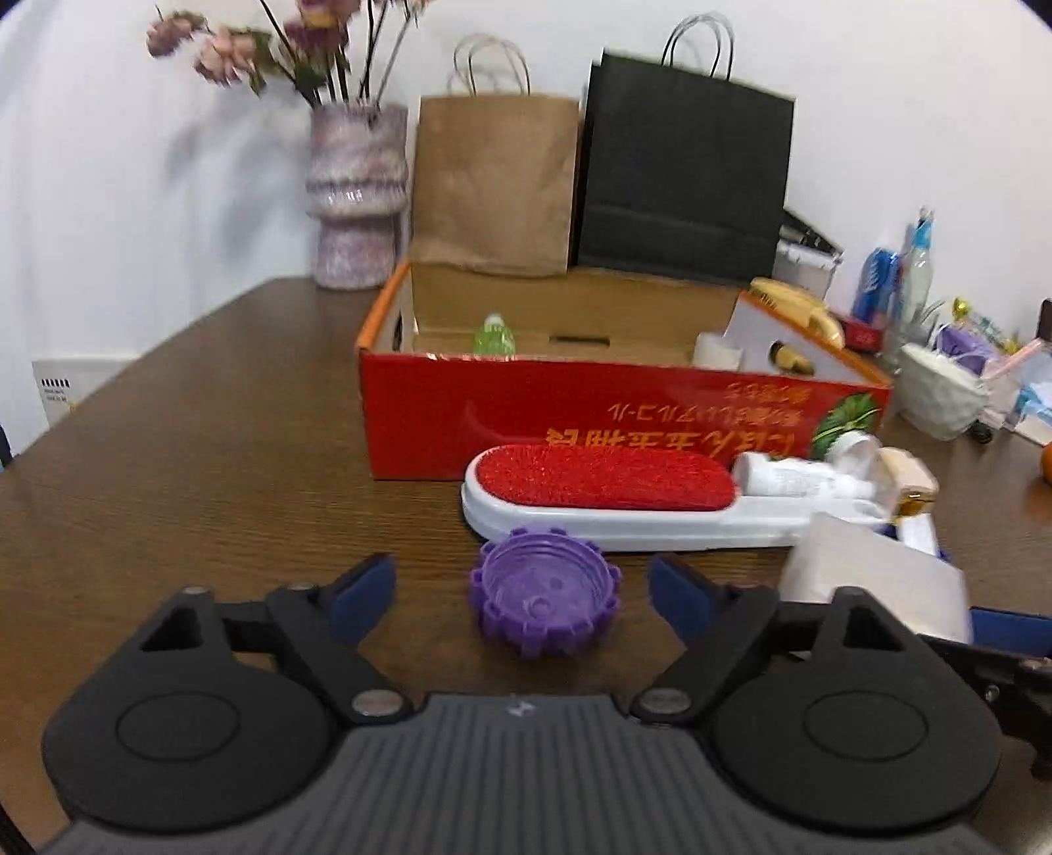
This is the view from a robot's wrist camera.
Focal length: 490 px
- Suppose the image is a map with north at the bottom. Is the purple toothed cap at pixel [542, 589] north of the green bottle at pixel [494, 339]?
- yes
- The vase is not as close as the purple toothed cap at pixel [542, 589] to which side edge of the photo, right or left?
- right
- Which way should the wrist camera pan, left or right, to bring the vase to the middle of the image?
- left
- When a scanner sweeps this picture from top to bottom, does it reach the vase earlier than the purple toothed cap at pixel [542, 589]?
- yes
